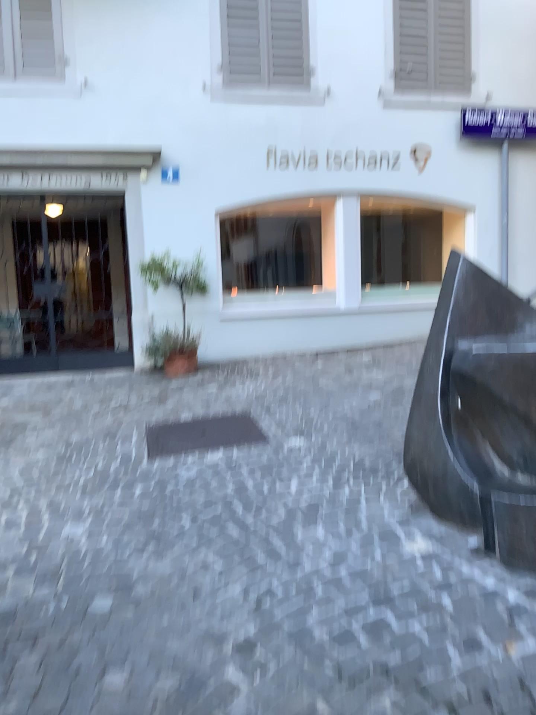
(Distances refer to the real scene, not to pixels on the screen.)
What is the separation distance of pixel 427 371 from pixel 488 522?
68 centimetres

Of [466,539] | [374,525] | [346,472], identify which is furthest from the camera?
[346,472]

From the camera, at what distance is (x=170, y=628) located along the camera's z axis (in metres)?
2.10

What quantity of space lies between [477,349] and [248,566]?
1282 millimetres

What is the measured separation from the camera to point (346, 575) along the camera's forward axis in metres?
2.31

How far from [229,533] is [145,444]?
1340 millimetres

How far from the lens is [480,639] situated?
5.99 ft

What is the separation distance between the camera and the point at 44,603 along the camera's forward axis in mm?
2328

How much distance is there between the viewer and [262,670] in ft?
6.30

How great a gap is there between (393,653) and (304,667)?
291mm

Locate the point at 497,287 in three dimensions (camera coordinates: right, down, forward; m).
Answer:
(1.04, -0.28, 2.68)

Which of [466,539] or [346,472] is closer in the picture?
[466,539]

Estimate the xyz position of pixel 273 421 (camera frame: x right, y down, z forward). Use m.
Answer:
(0.05, 0.52, 4.34)

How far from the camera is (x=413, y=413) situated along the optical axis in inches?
106

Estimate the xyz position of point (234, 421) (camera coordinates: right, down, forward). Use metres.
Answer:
(-0.23, 0.51, 4.23)

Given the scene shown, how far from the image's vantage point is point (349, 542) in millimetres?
2568

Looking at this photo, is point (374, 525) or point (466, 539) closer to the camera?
point (466, 539)

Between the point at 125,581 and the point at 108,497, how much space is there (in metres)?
0.95

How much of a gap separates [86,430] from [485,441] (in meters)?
2.87

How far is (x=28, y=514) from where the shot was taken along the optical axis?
3205 mm

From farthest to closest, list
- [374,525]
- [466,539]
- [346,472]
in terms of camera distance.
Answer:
1. [346,472]
2. [374,525]
3. [466,539]

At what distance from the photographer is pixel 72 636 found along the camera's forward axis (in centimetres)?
205
